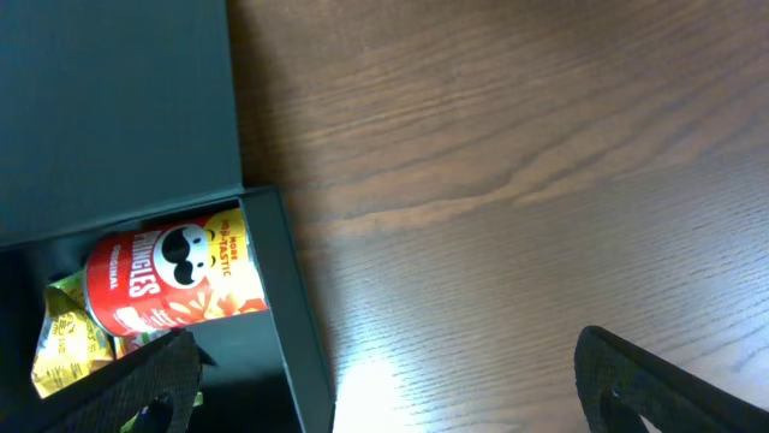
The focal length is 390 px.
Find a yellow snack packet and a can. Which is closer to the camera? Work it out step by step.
Yellow snack packet: at (73, 353), depth ~ 25.5 cm
Can: at (172, 274), depth ~ 22.0 cm
Compare the depths: 22.0 < 25.5
Closer to the camera: can
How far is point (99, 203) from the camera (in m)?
0.206
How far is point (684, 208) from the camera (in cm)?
29.6
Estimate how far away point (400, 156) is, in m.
0.285
